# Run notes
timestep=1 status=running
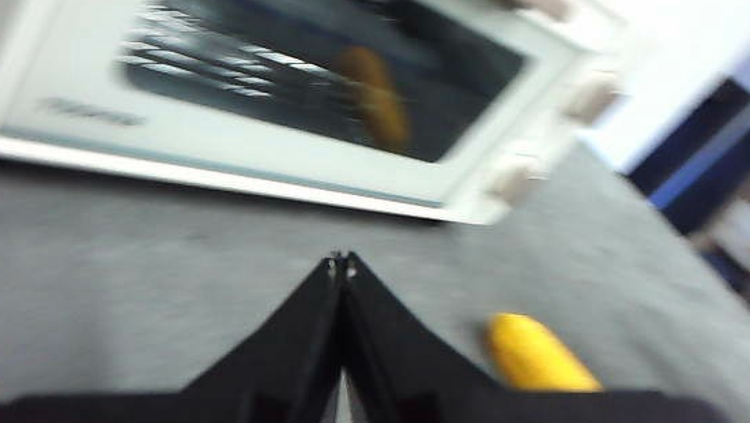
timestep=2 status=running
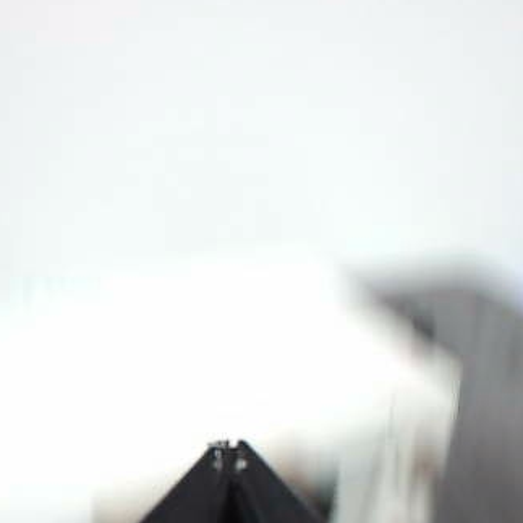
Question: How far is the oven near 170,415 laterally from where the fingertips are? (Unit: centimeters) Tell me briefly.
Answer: Best guess: 3.5 cm to the left.

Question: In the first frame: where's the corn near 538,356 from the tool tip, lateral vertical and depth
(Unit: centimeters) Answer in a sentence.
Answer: The fingertips need to go 11.7 cm to the right, 17.7 cm down and 20.1 cm forward.

